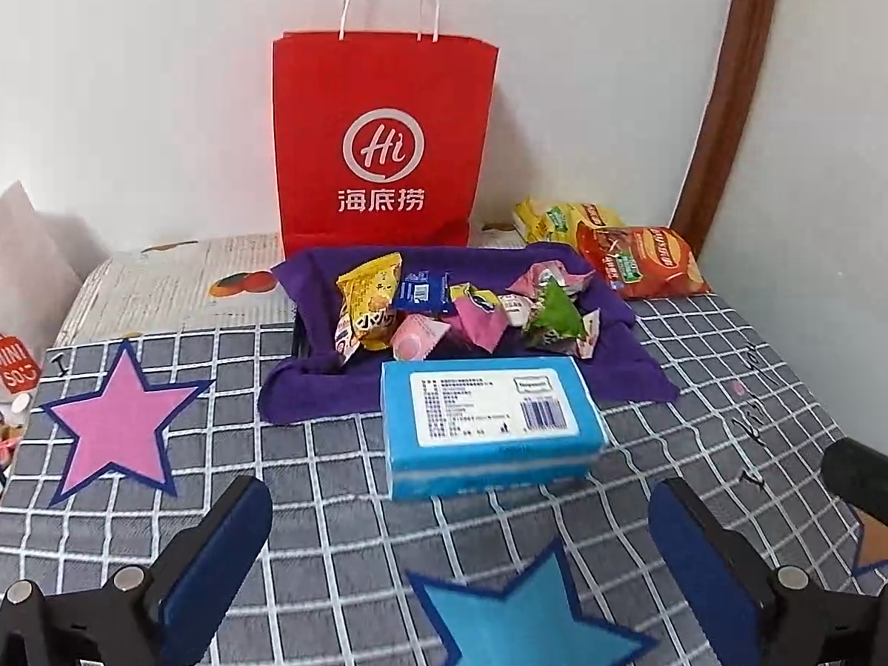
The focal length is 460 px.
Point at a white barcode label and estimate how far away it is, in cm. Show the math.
Location: (458, 406)
Endpoints: (414, 410), (568, 401)
Apparent span = sqrt((568 - 414)^2 + (410 - 401)^2) = 154 px
True span: about 11.3 cm
Distance from the camera = focal length * true span / apparent span = 460 * 11.3 / 154 = 33.8 cm
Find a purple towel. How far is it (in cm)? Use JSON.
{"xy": [313, 386], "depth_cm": 34.6}
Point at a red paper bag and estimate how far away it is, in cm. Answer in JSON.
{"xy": [379, 118], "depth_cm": 41.0}
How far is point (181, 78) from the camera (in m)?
0.397
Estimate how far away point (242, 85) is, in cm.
43.4
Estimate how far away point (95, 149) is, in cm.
40.3
